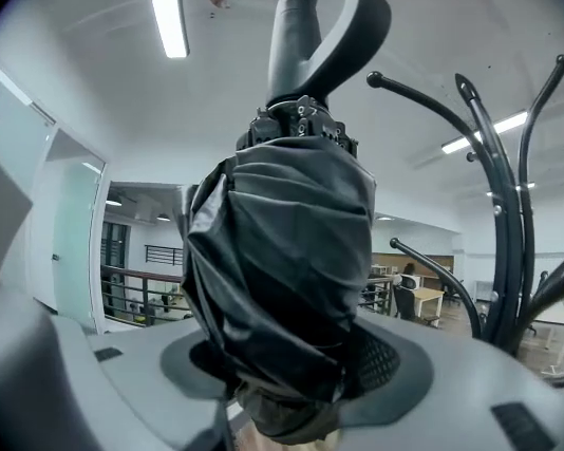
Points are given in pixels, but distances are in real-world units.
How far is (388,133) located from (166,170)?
371.0cm

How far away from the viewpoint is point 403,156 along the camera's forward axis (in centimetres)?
283.8

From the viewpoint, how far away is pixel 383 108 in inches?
76.15

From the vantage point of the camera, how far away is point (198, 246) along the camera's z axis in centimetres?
6.9

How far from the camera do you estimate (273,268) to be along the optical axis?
0.236ft

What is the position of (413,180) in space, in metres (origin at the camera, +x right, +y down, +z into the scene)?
(3.108, -1.101, 3.032)

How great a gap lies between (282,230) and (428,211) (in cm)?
482.6

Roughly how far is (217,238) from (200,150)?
239.1 cm

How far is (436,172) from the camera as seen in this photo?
9.443 ft

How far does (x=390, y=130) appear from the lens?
2.311 metres

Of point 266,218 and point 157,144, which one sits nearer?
point 266,218

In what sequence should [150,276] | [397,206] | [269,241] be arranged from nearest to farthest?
[269,241] → [150,276] → [397,206]

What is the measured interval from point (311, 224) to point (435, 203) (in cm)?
524.7

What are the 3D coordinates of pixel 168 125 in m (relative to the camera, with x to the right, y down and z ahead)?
(-1.612, -1.406, 1.791)

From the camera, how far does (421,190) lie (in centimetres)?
310.4

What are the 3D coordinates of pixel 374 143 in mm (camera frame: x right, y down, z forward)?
(1863, -1698, 2750)

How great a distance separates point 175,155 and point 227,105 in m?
0.988

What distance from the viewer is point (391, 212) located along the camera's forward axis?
8.957 feet

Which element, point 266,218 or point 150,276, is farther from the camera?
point 150,276

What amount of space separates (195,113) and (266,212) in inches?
103.23

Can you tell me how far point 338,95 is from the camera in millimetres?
1970

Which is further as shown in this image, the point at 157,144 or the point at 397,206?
the point at 397,206

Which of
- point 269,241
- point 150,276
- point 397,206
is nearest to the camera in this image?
point 269,241
